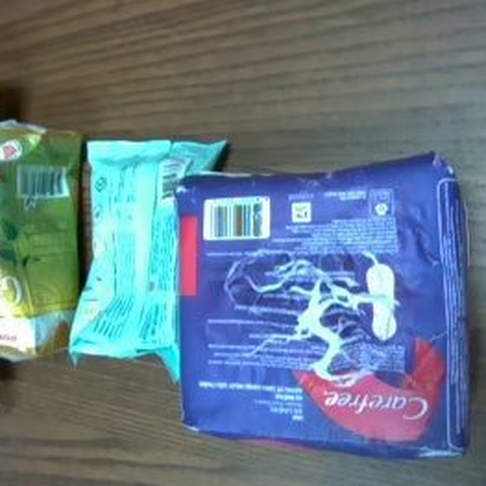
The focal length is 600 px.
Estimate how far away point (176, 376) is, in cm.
30.9
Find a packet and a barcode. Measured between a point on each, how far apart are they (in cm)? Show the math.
Packet: at (124, 324), depth ≈ 32.3 cm
Barcode: at (235, 217), depth ≈ 27.5 cm
Difference in the image plane ≈ 8.1 cm
Depth difference = 32.3 - 27.5 = 4.8 cm
Straight-line distance = √(difference in the image plane² + depth difference²) = √(8.1² + 4.8²) = 9.4 cm
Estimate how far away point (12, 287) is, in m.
0.325
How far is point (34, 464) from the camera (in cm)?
37.7
